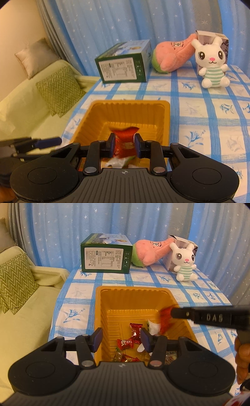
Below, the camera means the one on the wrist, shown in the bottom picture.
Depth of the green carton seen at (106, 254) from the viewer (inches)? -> ~17.0 inches.
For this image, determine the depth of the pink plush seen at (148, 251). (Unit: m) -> ~0.496 meters.
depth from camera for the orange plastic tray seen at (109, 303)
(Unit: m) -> ~0.325 meters.
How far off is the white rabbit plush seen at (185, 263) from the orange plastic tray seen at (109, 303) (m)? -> ~0.396 meters.
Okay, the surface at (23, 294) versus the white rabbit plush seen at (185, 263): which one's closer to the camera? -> The white rabbit plush seen at (185, 263).
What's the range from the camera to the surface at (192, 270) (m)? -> ~0.478 meters.
